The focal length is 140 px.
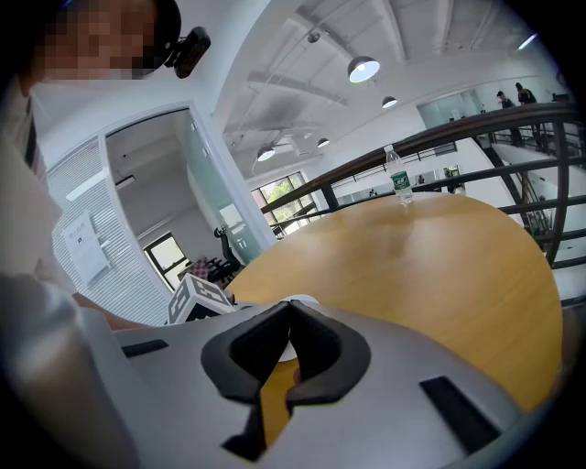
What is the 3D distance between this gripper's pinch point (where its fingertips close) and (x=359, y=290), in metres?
0.206

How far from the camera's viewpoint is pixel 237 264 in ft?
7.353

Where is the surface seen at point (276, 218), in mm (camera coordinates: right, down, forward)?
(-680, -496, 5249)

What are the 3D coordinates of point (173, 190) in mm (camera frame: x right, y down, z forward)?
(-3320, -1142, 3029)

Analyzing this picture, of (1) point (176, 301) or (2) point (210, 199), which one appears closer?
(1) point (176, 301)

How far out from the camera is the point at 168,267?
9.966 feet

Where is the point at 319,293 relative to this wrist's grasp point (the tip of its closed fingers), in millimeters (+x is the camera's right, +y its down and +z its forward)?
(64, 88, 190)

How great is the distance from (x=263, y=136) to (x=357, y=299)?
209.35 inches

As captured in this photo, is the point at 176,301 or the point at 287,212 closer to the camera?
the point at 176,301

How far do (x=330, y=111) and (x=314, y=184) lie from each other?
5953mm

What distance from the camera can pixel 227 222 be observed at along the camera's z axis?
1.648 meters

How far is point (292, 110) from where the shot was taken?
11.939ft

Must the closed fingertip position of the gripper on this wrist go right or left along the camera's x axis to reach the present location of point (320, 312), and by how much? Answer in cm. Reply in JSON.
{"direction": "right", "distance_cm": 2.5}

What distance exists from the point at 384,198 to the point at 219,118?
1.816 meters

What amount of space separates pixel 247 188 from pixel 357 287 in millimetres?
1290

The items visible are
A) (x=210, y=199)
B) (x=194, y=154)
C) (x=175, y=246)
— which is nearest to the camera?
(x=194, y=154)

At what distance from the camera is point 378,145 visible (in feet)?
14.460

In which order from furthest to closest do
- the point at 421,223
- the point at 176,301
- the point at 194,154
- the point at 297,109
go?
the point at 297,109, the point at 194,154, the point at 421,223, the point at 176,301

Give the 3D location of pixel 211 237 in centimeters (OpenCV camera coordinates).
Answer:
(-243.3, 18.6, 371.7)

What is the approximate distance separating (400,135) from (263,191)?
5.634 m

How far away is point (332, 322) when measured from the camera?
0.068 metres

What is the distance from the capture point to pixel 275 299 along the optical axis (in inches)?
13.70

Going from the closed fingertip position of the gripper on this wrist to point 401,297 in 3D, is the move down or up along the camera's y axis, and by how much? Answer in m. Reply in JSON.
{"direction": "down", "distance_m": 0.057}

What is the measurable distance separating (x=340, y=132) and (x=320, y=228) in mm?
6382

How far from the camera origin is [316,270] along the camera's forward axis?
385 mm

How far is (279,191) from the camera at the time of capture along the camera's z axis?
5657 millimetres

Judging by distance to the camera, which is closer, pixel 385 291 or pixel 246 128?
pixel 385 291
